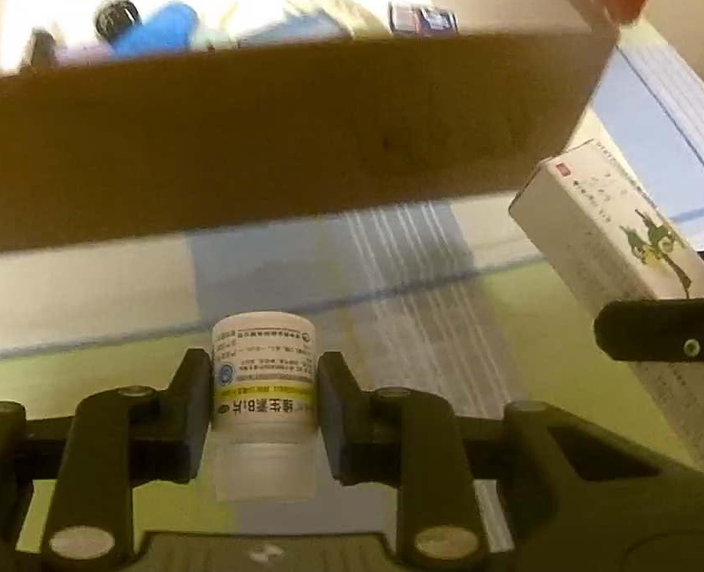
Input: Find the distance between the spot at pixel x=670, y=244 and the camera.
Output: It's roughly 19.8 cm from the lens.
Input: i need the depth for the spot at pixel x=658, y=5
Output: 83.9 cm, roughly.
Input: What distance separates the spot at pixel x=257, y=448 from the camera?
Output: About 13.1 cm.
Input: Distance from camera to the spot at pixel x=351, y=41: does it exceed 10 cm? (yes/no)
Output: Yes.
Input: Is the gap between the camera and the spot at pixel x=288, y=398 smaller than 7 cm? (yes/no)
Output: No.
